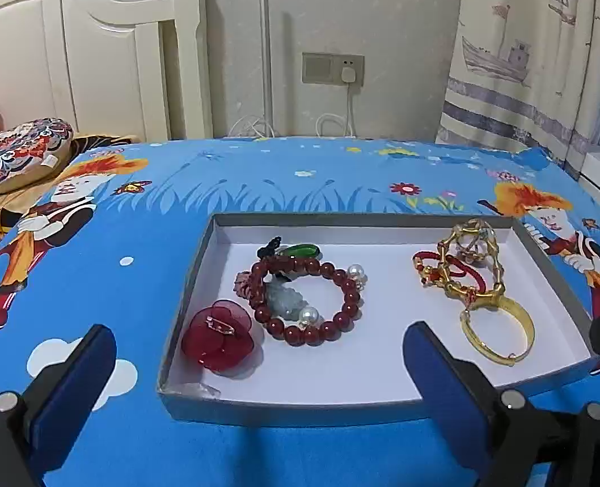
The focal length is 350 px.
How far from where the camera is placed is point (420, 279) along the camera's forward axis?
27.2 cm

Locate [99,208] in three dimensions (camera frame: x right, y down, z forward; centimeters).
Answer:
(-22.5, -3.8, 34.8)

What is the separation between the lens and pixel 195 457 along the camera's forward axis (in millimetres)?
154

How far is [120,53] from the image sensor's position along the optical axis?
783 mm

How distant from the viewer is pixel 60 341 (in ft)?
0.66

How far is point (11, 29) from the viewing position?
2.187 ft

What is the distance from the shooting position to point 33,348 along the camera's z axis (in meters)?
0.19

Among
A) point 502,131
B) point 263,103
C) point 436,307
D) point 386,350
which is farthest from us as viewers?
point 263,103

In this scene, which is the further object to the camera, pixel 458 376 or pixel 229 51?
pixel 229 51

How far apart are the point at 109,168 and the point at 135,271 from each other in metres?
0.23

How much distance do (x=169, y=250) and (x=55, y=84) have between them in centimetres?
95.9

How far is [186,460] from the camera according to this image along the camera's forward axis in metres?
0.15

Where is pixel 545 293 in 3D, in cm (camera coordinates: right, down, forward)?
(21.5, 4.5, 24.8)

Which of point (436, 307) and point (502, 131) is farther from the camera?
point (502, 131)

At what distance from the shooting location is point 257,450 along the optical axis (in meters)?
0.16

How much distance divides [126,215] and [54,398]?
310 mm

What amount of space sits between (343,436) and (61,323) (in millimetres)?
214

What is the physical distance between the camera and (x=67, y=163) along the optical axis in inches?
26.99

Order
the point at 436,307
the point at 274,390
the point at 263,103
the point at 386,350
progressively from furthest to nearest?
the point at 263,103
the point at 436,307
the point at 386,350
the point at 274,390

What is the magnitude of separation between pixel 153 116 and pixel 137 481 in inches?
38.10

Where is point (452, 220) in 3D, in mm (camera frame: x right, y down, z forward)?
(139, -19, 298)

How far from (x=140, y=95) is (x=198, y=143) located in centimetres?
54.8

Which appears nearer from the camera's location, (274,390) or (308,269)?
(274,390)
